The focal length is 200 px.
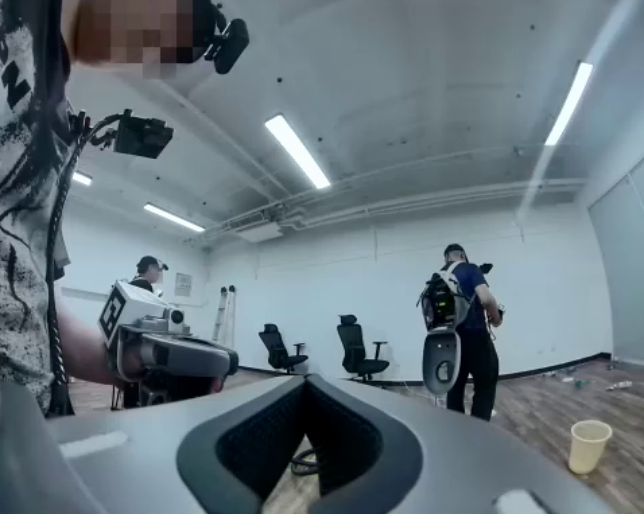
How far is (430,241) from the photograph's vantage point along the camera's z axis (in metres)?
3.235

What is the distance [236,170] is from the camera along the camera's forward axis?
294.8 centimetres

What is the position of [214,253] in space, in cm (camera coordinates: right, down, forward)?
(-301.1, -13.8, 531.5)

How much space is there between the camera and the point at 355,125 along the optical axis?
2801 mm

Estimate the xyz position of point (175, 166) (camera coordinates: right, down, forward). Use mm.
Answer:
(-2379, -1567, 2801)

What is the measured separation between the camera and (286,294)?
4.024 m

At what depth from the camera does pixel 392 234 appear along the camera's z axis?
3531 mm

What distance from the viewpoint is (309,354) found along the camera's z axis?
3.474m

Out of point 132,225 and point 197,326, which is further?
point 197,326

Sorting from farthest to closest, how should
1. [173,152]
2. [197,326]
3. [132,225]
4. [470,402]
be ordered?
[197,326]
[132,225]
[173,152]
[470,402]

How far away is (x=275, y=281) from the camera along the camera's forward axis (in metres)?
4.219

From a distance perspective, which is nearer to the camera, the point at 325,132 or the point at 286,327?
the point at 325,132

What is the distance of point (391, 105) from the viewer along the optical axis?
98.28 inches

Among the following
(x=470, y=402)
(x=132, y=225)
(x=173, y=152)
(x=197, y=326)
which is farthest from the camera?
(x=197, y=326)

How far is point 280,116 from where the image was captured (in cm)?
169.9

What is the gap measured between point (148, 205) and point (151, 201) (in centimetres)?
100.3

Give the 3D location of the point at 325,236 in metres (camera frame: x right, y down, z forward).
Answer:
(0.068, -0.417, 4.045)

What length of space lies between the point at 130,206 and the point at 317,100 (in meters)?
4.233

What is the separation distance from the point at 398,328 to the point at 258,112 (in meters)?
3.767

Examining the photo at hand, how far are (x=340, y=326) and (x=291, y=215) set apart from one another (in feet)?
7.107

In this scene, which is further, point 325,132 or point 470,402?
point 325,132

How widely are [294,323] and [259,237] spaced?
1.985 m

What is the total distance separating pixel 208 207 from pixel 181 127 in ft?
6.692
